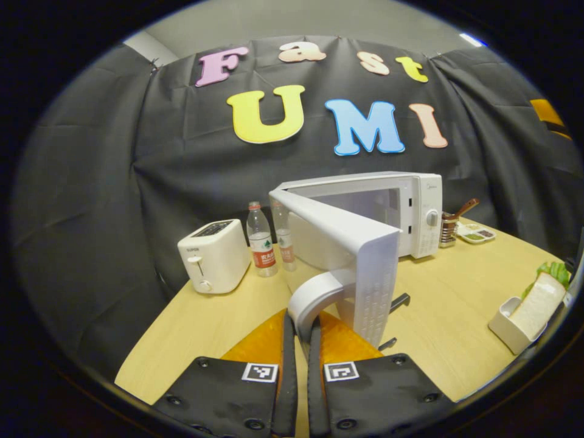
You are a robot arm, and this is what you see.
- ok so the spot at (386, 181) and the worktop located at (446, 303), which one is further away from the camera in this shot
- the spot at (386, 181)
- What distance separates the white toaster located at (214, 255) from the camera?
- about 44.3 cm
- What's the camera depth reading for the microwave oven located at (398, 210)?
- about 45.6 cm
- In this photo, does the spot at (161, 269) lie less than 170 cm from the point the shot was taken from? Write 1 for yes and 0 for no.
- 1
